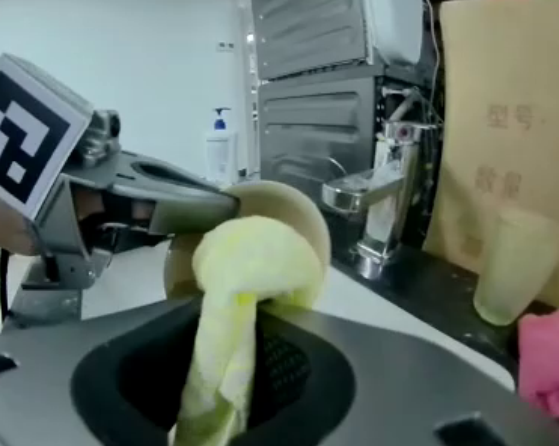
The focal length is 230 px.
Of the pair the spot at (181, 62) and the spot at (92, 244), the one farther out is the spot at (181, 62).
As the crow flies, the spot at (92, 244) to the spot at (42, 2) is 250.0 cm.
The range from the camera to the spot at (276, 127) is 81.9 cm.
The spot at (42, 2) sits 62.0 cm from the camera.
The camera is separated from the spot at (68, 35) by 91.7 cm.
The range from the camera to the spot at (213, 50) is 180.0 cm.
